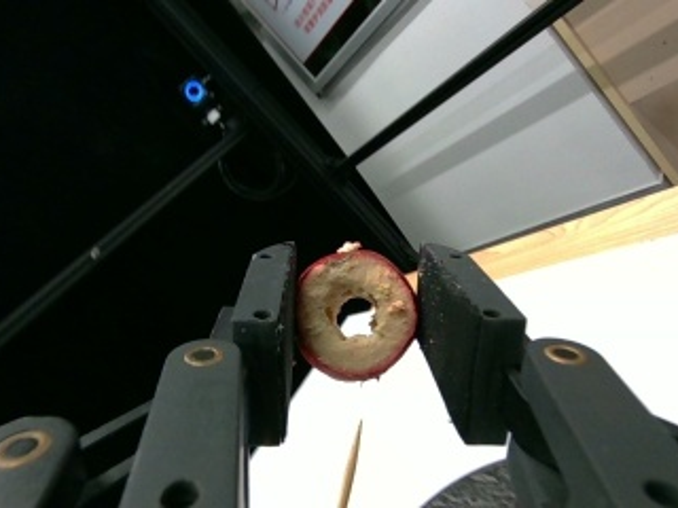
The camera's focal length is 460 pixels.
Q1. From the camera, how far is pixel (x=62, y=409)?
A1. 116.6 centimetres

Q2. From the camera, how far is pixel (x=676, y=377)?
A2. 25.3 centimetres

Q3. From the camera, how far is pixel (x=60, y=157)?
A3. 127.2 centimetres

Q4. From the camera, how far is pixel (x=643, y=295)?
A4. 31.2 centimetres

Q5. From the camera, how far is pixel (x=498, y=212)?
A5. 164.5 centimetres

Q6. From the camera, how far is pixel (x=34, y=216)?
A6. 121.3 centimetres

